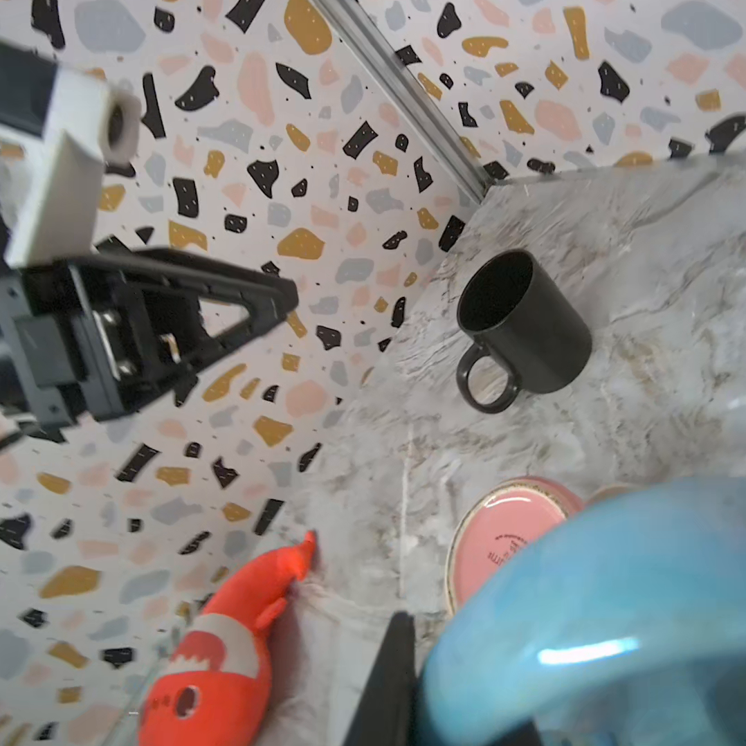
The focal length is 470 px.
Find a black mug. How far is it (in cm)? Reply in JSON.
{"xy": [526, 322], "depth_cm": 36.4}
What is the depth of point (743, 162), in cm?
41.3
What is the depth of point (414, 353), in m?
0.61
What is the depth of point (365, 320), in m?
0.72
